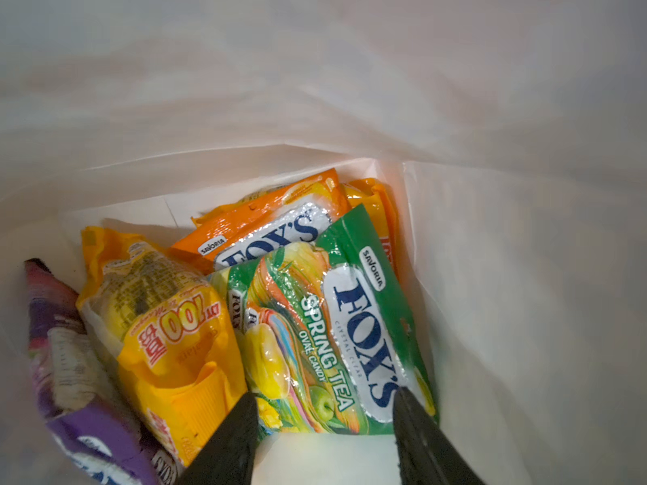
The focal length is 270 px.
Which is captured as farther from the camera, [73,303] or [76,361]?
[73,303]

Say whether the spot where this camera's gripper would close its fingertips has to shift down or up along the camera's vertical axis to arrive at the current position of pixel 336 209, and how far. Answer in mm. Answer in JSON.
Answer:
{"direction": "up", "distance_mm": 72}

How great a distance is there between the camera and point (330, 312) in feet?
0.548

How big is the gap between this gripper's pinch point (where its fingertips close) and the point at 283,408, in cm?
10.6

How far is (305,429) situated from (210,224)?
0.503ft

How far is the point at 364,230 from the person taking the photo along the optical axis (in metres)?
0.166

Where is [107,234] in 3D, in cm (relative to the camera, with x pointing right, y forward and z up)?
(-17.8, 22.7, 0.6)

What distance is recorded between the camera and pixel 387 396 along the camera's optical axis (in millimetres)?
162

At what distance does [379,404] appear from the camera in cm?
16.3

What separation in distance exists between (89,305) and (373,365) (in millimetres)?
194

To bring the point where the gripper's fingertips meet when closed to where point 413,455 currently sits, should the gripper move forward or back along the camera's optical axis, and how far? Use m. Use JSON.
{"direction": "back", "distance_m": 0.023}

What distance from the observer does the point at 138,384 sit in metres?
0.155

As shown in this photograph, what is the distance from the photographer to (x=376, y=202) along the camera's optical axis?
19.7 centimetres

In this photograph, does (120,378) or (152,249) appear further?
(152,249)

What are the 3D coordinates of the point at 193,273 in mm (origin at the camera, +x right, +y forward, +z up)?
(-90, 190, -21)

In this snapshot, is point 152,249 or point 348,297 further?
point 152,249

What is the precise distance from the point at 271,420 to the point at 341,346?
0.077 meters

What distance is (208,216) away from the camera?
0.741 ft

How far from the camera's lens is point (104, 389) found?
15.7 centimetres

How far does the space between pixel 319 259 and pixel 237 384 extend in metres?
0.089

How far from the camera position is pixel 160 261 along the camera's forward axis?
19.5cm

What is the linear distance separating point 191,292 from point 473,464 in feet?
0.666

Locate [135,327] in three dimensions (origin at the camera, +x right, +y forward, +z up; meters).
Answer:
(-0.112, 0.164, -0.048)

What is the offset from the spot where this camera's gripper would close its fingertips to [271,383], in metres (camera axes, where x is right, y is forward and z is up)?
(-0.034, 0.086, -0.037)

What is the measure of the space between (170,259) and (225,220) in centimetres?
4.9
